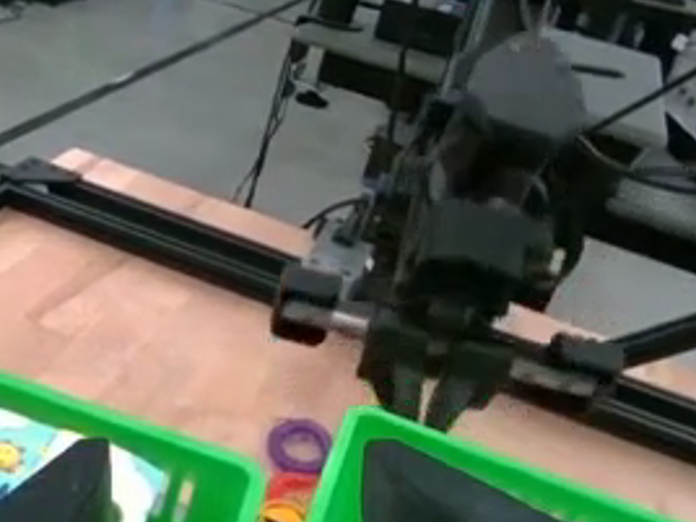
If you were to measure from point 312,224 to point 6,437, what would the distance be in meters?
0.718

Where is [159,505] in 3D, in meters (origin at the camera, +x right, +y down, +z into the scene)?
(-0.052, 0.068, 0.227)

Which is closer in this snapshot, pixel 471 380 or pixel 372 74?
pixel 471 380

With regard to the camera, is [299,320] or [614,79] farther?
[614,79]

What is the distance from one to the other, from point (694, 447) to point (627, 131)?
0.468 m

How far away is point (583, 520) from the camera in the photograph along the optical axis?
0.266 meters

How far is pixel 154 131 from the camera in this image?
11.101 feet

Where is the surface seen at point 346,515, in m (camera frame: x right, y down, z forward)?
(-0.001, 0.080, 0.265)

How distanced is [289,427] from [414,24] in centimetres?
66.3

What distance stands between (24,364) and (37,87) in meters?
3.206

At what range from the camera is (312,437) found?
1.941 ft

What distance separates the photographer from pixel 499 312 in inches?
18.24

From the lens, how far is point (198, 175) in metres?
3.122

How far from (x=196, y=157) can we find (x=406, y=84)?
2291mm

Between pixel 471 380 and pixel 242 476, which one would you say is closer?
pixel 242 476

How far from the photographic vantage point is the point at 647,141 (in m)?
1.087

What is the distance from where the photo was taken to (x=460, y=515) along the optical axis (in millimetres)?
84

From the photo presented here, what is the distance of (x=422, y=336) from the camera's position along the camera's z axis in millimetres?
456

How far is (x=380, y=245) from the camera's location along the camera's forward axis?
715mm

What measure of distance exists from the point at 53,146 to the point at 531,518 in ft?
10.165

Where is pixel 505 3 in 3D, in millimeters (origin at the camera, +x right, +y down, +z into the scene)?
(96, -164, 585)

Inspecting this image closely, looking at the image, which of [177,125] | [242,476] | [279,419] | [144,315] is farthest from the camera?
[177,125]

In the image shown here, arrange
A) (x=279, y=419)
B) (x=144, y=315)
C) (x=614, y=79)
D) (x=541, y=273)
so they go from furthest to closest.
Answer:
(x=614, y=79)
(x=144, y=315)
(x=279, y=419)
(x=541, y=273)
